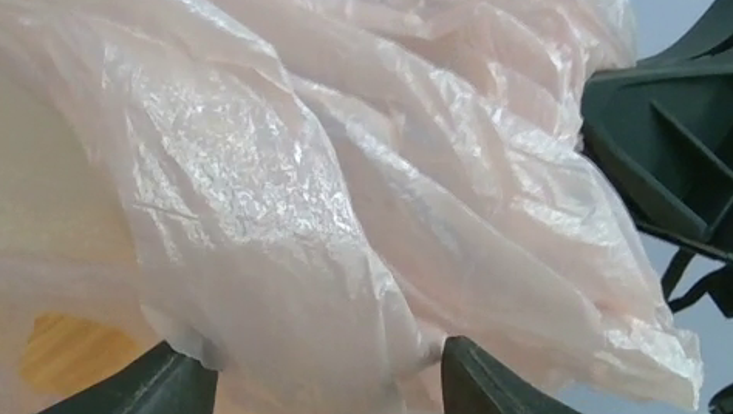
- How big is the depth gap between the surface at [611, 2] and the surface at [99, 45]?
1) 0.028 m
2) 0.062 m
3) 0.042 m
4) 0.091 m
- 4)
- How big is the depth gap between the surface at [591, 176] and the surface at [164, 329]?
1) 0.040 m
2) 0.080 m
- 1)
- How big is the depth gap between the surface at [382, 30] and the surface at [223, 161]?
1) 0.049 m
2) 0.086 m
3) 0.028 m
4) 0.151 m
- 1)
